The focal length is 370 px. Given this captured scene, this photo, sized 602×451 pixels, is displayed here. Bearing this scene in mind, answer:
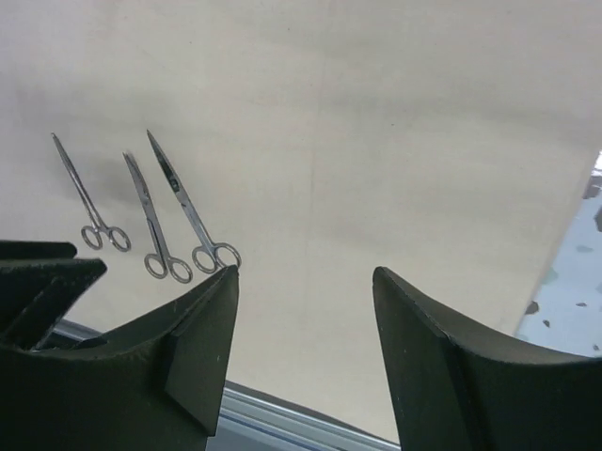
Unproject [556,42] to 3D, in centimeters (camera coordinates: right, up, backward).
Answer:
(11.6, 8.8, -17.1)

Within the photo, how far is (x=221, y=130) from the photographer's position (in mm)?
263

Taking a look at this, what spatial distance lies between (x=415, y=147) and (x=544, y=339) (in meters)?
0.17

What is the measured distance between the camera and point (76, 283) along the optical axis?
10.71 inches

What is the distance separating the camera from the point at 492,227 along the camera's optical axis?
0.23 meters

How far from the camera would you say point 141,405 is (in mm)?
64

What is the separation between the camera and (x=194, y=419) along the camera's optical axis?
0.09m

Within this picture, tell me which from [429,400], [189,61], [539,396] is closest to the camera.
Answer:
[539,396]

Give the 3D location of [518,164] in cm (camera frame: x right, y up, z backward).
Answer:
(11.6, 3.7, -20.3)

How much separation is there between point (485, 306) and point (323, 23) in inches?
8.27

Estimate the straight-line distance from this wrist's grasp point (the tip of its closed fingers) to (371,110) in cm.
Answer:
11.9

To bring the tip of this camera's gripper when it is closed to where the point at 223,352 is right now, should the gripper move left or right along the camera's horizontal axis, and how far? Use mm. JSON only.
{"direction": "left", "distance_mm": 27}

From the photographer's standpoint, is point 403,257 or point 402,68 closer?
point 402,68

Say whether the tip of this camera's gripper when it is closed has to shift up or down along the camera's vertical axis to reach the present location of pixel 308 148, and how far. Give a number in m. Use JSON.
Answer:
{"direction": "up", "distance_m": 0.073}

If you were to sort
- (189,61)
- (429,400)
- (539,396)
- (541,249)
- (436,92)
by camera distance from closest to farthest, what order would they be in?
1. (539,396)
2. (429,400)
3. (436,92)
4. (541,249)
5. (189,61)

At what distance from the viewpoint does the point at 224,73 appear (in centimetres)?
24.0

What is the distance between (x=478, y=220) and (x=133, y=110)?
262mm

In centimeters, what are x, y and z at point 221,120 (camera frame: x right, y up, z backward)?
(-6.1, 7.8, -25.9)

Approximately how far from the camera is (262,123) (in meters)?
0.25

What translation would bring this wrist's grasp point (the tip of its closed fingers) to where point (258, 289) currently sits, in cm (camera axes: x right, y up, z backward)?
(-4.4, -3.5, -18.6)

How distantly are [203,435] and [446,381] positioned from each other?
6.8cm

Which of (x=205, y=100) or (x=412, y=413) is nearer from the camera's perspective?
(x=412, y=413)

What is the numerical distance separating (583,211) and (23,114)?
0.44m

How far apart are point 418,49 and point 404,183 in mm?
77

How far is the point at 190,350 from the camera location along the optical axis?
8.9cm

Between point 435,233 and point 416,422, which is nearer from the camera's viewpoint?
point 416,422

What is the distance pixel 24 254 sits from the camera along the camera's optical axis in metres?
0.28
